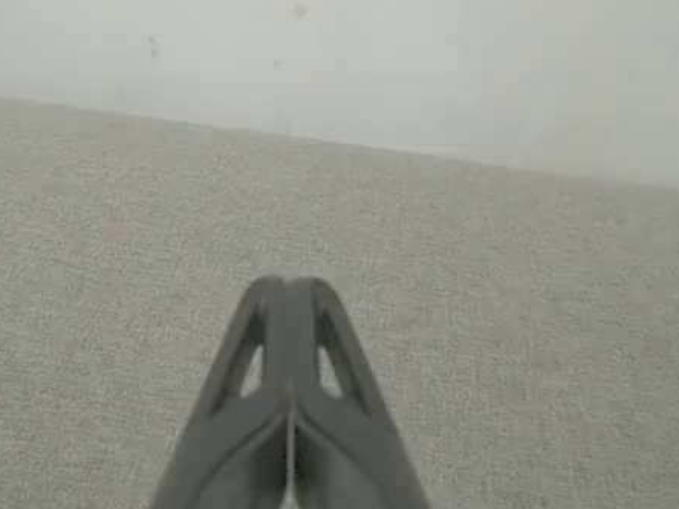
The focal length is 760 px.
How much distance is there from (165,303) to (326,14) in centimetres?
34.6

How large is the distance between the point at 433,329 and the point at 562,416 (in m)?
0.07

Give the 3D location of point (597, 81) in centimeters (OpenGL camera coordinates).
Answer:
(20.4, 13.7, -60.8)

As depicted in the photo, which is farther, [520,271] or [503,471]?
[520,271]

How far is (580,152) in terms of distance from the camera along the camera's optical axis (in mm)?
642

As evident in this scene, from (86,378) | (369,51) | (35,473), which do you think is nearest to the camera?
(35,473)

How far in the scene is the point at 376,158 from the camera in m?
0.50

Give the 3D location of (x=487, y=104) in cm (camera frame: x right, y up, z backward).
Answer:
(12.2, 12.4, -62.9)

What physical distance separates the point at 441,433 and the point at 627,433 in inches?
3.12

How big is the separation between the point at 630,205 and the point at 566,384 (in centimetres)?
19.6

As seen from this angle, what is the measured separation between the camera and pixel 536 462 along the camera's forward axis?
294 mm

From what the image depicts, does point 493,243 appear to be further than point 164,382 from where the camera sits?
Yes

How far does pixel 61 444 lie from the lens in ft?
0.89

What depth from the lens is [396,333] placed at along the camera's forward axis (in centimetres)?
34.3

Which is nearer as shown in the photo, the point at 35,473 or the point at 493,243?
the point at 35,473

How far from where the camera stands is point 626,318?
0.38 m

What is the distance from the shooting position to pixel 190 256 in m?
0.38

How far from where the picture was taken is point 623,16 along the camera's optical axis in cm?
57.8

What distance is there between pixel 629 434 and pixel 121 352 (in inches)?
8.37

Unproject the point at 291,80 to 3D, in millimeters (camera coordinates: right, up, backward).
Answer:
(-40, 148, -638)

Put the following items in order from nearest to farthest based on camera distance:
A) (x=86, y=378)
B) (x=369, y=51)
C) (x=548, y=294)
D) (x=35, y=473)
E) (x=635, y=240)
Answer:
(x=35, y=473) < (x=86, y=378) < (x=548, y=294) < (x=635, y=240) < (x=369, y=51)

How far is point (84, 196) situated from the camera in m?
0.41

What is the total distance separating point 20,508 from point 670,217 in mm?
403
